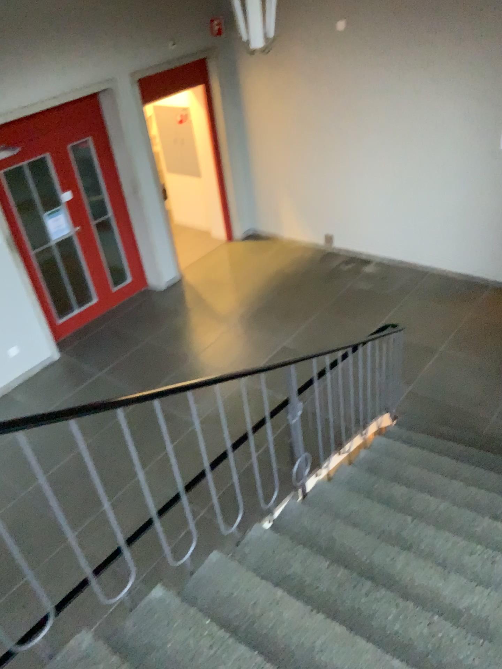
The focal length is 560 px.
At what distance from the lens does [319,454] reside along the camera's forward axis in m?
4.02

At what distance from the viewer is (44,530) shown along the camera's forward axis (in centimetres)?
388

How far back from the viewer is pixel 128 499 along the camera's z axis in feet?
13.7

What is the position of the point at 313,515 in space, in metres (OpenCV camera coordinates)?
(0.33, 0.97, 2.90)

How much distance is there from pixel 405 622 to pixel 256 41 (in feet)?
12.7

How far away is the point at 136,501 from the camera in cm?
418

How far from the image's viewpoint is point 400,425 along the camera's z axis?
173 inches

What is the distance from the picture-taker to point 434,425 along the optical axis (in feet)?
14.5

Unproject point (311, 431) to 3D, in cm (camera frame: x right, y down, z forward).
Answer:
(47, 80, 432)

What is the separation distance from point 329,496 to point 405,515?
41cm

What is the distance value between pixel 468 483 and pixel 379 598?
1.47m

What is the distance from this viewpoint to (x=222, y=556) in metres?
2.39

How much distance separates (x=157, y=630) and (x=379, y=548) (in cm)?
119

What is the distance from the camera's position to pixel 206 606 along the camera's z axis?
2.17 meters

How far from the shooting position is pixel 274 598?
83.7 inches

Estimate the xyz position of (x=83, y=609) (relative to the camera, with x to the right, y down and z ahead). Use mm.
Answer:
(-854, 1448, 2881)
